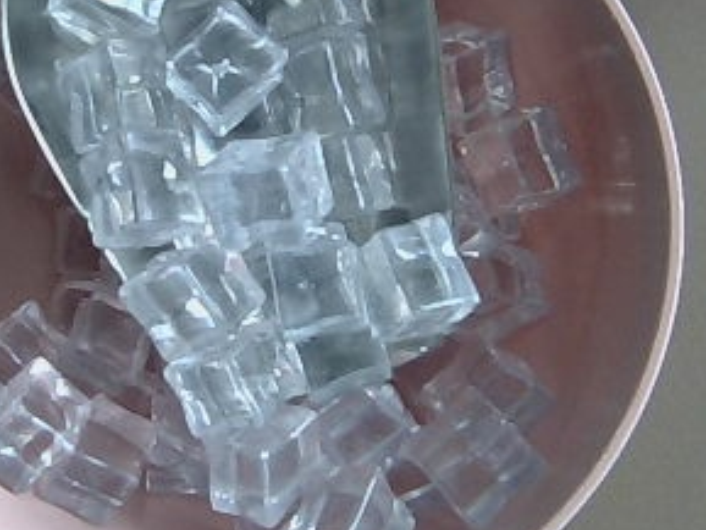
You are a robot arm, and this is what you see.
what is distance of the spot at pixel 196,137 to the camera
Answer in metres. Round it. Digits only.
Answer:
0.26
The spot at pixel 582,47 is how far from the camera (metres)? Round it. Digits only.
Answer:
0.28
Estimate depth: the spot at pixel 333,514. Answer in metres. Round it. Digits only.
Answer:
0.27
